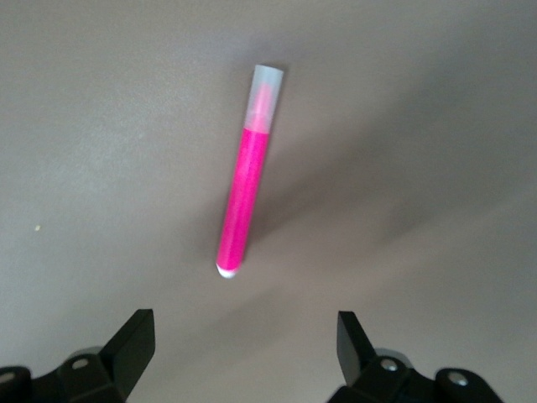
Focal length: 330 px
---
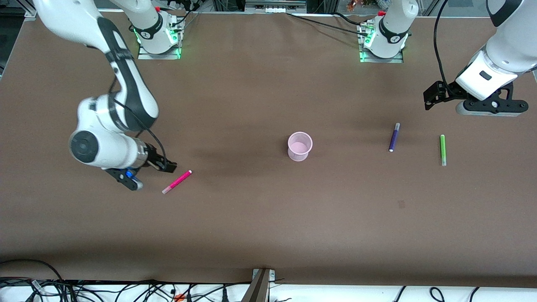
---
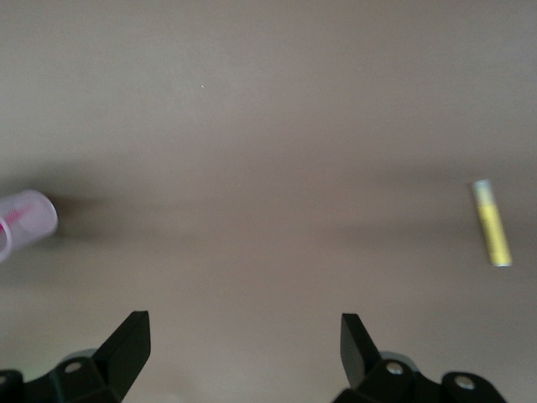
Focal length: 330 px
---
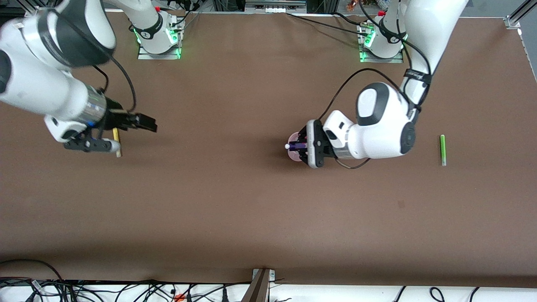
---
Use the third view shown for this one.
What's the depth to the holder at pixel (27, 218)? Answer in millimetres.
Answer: I'd estimate 497 mm.
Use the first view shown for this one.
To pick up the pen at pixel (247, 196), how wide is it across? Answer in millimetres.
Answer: That'd be about 16 mm.
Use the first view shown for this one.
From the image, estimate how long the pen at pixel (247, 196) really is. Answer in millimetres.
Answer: It measures roughly 139 mm.
